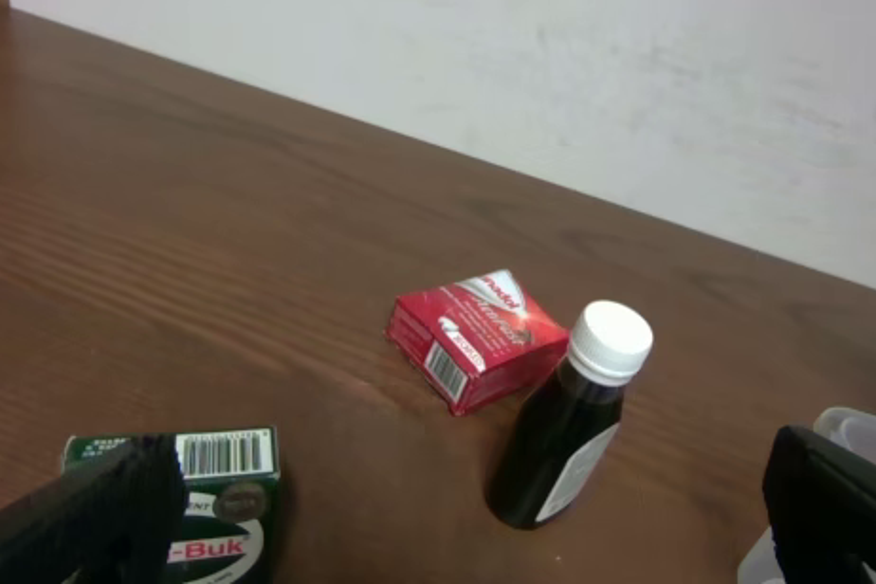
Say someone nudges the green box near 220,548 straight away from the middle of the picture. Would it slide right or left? Left
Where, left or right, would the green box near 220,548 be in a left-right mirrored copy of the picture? Right
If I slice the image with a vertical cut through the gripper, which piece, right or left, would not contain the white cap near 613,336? Left
